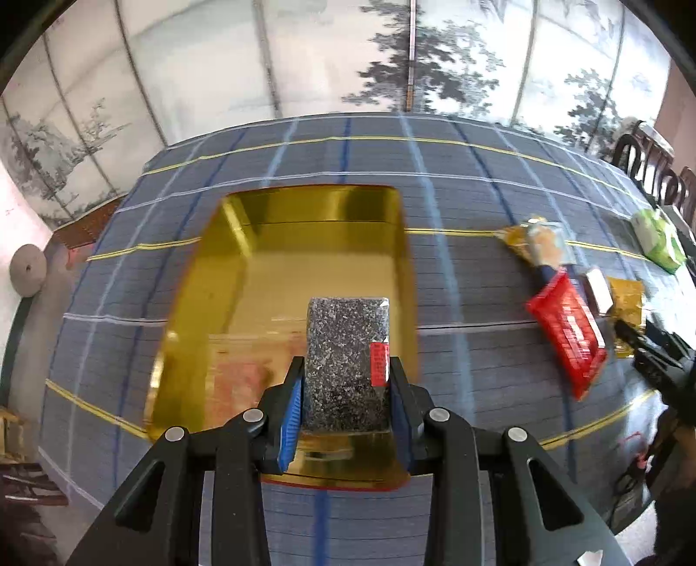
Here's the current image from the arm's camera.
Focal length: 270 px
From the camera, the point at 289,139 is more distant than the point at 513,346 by 20 cm.
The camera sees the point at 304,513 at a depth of 14 cm.
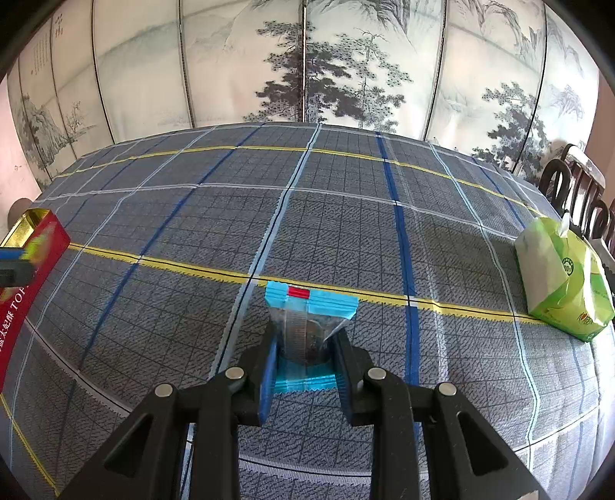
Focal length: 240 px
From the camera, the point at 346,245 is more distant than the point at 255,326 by 4 cm.
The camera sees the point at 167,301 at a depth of 14 cm.
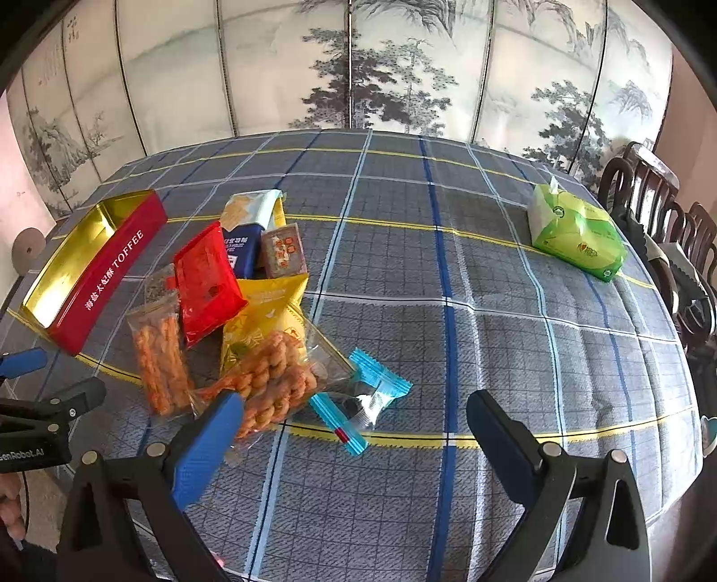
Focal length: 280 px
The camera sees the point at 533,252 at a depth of 27 cm.
